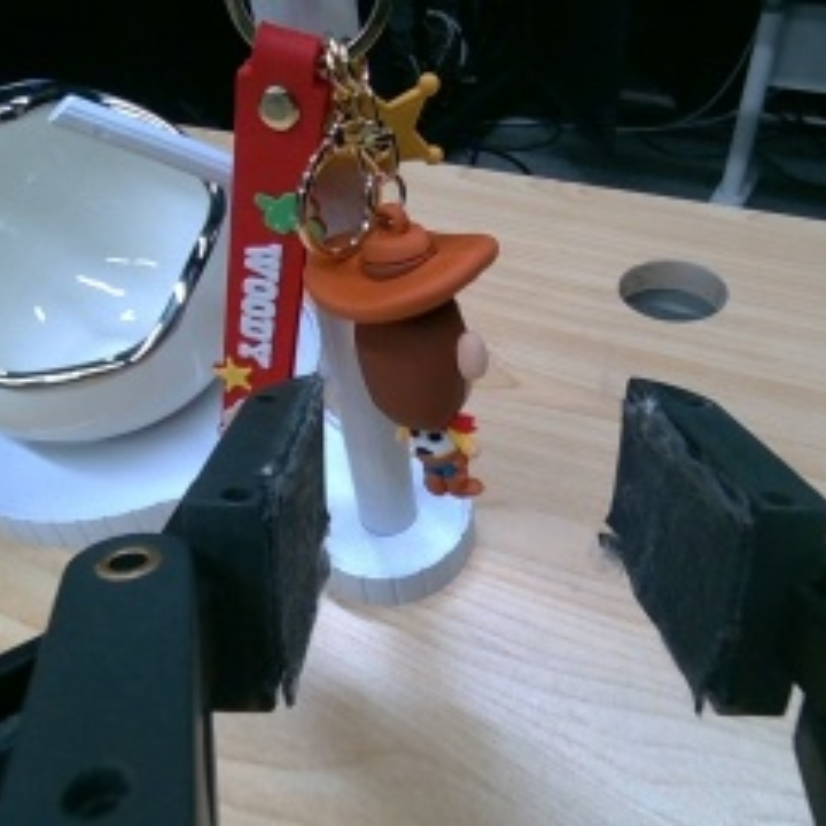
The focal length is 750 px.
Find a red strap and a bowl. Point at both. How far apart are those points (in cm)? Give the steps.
Red strap: pixel (273, 149), depth ~ 14.5 cm
Bowl: pixel (46, 249), depth ~ 31.5 cm
Difference across the image ~ 12.9 cm
Depth difference = 31.5 - 14.5 = 17.0 cm
Total distance = sqrt(difference across the image**2 + depth difference**2) = sqrt(12.9**2 + 17.0**2) = 21.3 cm
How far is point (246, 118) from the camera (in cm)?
14.2
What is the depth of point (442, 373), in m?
0.158
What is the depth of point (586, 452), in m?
0.289
